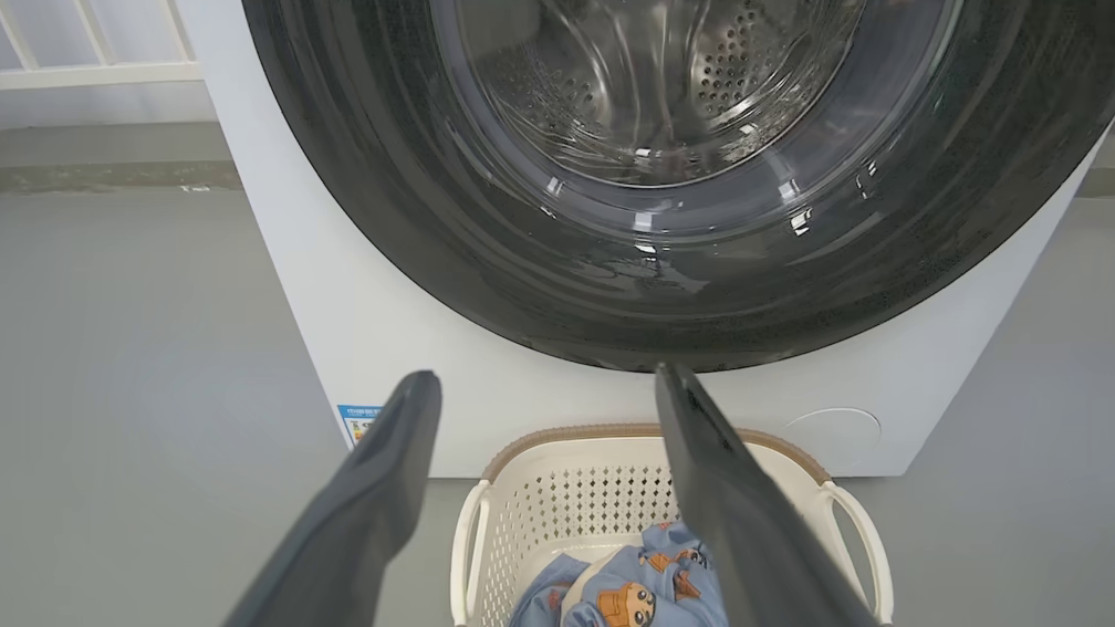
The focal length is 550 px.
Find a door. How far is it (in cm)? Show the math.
Position in the image: (964, 176)
Edge pixels: (295, 136), (1100, 136)
Size in pixels = 1100 - 295 = 805 px
Real size ~ 43.4 cm
Depth = focal length * real size / size in pixels = 550 * 43.4 / 805 = 29.7 cm
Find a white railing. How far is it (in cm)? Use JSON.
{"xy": [23, 75], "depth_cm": 97.9}
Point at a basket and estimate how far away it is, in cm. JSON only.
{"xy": [575, 487], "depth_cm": 48.2}
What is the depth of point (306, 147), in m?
0.32
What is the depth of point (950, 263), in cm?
33.0
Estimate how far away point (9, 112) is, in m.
1.07
